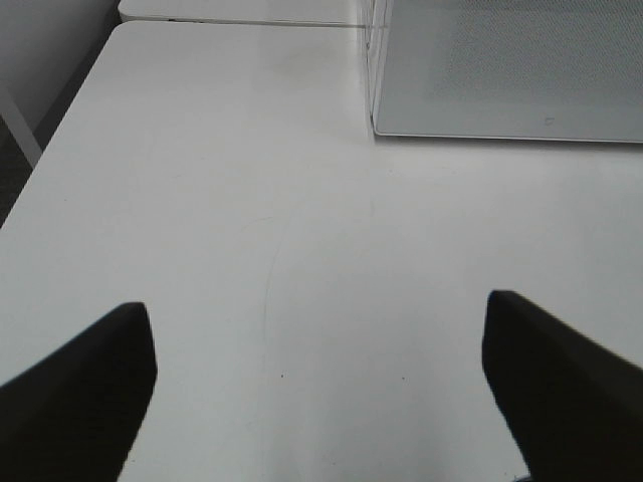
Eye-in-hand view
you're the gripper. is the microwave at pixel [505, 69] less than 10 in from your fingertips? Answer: no
